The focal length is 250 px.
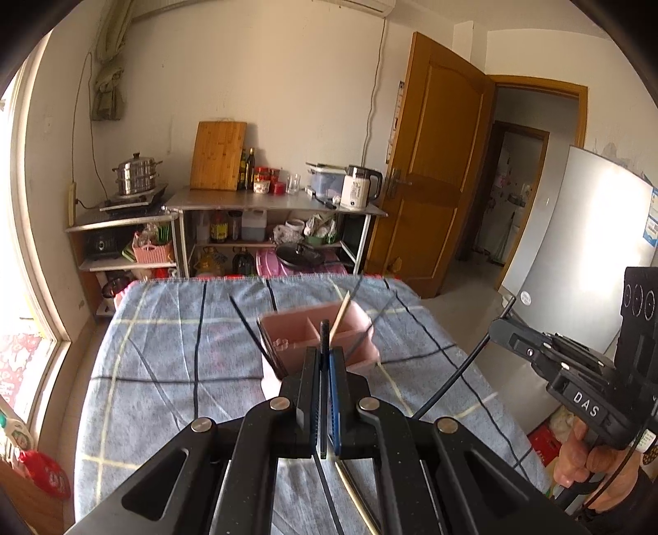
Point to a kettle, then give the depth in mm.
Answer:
(362, 191), 1268 mm

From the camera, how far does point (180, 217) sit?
1.052 meters

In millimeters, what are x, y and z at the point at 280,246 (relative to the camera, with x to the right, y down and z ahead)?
(-277, -254, 1512)

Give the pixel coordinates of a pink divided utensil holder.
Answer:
(313, 335)

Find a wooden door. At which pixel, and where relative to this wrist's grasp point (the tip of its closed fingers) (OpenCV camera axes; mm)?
(436,165), offset (716, -830, 1259)

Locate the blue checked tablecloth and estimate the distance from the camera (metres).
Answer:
(173, 371), 0.358 metres

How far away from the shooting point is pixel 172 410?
0.297 meters

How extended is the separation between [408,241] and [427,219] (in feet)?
0.693

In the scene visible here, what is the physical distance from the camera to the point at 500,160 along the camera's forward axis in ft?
8.135

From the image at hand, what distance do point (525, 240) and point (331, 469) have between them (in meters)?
2.950

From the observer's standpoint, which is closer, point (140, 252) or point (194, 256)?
point (140, 252)

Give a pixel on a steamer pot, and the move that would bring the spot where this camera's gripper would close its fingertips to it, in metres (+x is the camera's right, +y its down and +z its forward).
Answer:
[136, 175], offset (-0.990, -0.622, 0.814)

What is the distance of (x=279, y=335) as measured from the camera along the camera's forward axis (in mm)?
336

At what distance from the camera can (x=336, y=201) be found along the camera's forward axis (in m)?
1.365

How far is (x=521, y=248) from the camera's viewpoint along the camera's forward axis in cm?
217.1

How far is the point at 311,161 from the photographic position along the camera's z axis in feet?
4.982

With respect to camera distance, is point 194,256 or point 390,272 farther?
point 390,272

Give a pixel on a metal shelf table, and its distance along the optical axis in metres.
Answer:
(280, 204), 1.250 metres

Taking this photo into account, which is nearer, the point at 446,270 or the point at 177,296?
the point at 177,296

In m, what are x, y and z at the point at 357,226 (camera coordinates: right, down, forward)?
(0.200, -0.386, 1.553)

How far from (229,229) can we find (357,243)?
0.818 metres

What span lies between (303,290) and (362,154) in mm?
1376

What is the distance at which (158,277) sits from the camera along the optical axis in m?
1.348
